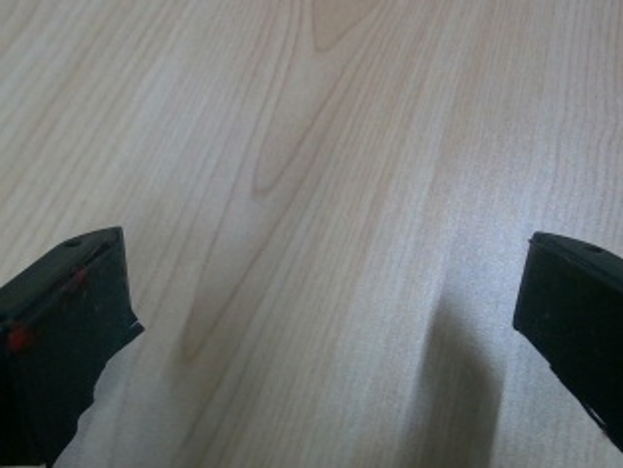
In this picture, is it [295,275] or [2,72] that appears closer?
[295,275]

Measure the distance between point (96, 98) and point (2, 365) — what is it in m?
0.110

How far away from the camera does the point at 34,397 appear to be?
0.060 m

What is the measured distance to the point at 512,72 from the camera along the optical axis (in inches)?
5.80

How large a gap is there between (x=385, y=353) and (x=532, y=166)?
73 millimetres

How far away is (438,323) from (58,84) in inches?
5.68

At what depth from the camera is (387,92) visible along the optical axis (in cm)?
14.3

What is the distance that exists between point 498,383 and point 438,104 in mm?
85

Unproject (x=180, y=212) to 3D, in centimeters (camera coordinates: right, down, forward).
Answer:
(-3.9, -0.6, 12.5)

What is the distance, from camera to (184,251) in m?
0.120

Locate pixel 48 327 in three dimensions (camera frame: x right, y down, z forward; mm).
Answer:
(-40, 14, 63)

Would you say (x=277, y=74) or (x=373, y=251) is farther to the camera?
(x=277, y=74)

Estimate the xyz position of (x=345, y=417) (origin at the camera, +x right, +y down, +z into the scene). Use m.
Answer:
(0.008, 0.044, 0.105)

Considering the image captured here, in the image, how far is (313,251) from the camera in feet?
0.398

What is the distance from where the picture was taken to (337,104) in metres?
0.141

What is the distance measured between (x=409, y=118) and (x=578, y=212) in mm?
56

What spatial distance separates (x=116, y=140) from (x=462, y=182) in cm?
10.8

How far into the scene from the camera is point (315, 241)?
122mm

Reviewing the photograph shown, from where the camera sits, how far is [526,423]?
106 millimetres

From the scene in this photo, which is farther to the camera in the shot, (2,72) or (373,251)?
(2,72)

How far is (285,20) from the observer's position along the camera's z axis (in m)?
0.155
